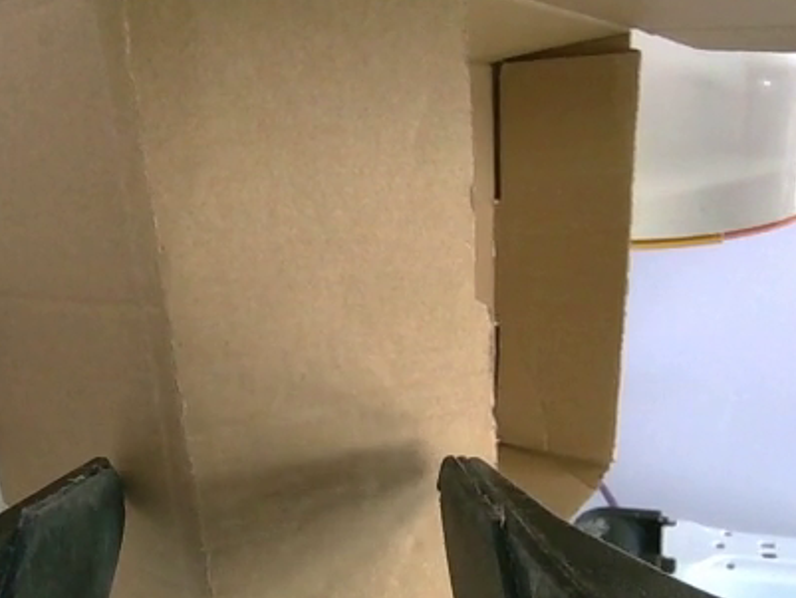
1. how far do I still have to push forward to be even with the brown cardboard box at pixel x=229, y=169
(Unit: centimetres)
2.3cm
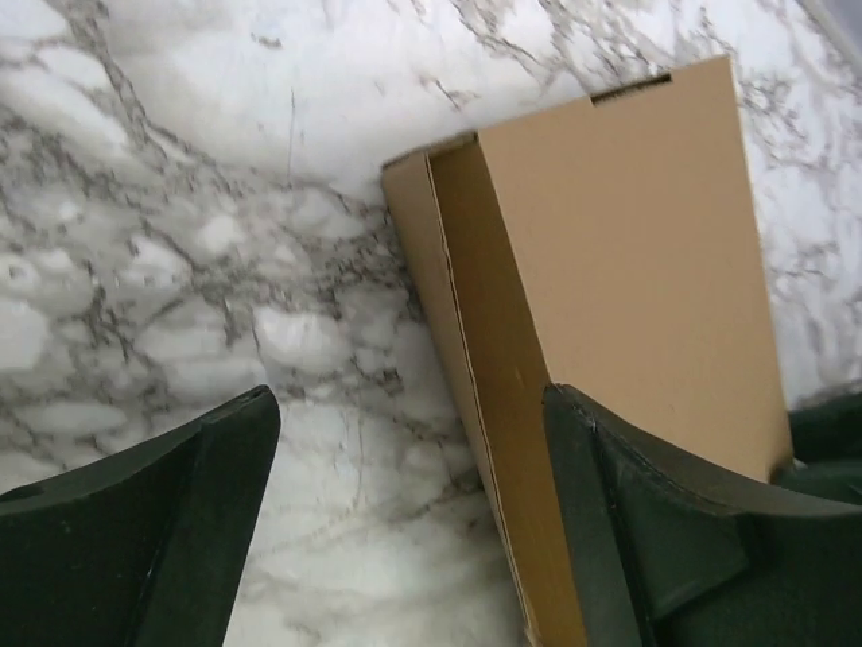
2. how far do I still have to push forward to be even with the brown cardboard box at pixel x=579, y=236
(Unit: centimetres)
7.1cm
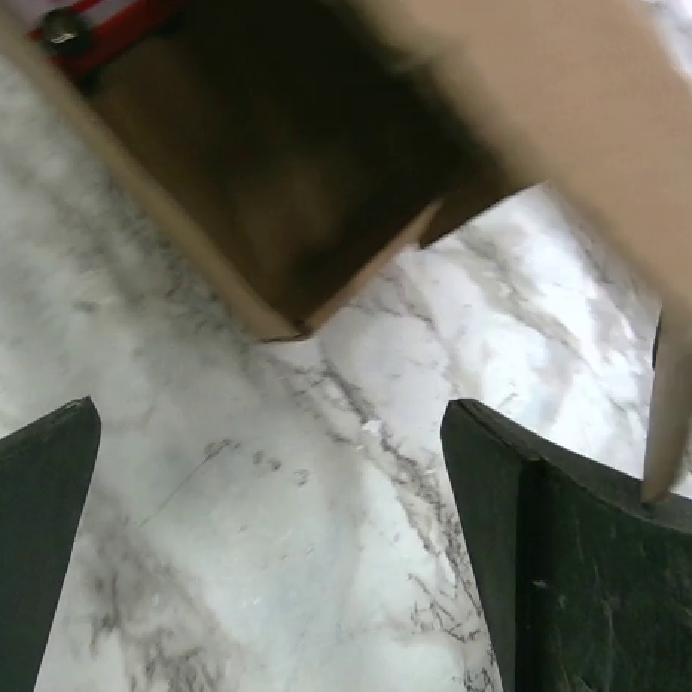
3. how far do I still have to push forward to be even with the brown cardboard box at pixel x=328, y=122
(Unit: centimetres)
13.8cm
